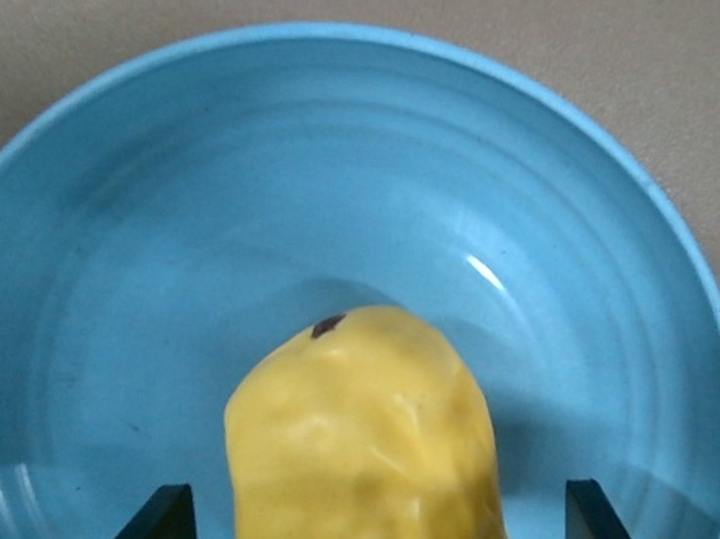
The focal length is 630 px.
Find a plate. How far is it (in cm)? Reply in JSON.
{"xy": [93, 209], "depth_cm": 14.8}
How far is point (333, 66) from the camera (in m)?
0.137
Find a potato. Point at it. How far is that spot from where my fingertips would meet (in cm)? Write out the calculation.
Where the fingertips would meet: pixel (381, 507), depth: about 16.4 cm
Potato: pixel (371, 489), depth: about 11.5 cm
Ahead = object depth - fingertip depth = 11.5 - 16.4 = -4.9 cm
Right of the fingertips: about 0.1 cm
Down from the fingertips: about -2.1 cm
Distance = sqrt(ahead^2 + right^2 + down^2) = sqrt((-4.9)^2 + 0.1^2 + (-2.1)^2) = 5.3 cm
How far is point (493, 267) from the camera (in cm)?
15.6
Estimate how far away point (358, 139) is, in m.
0.148
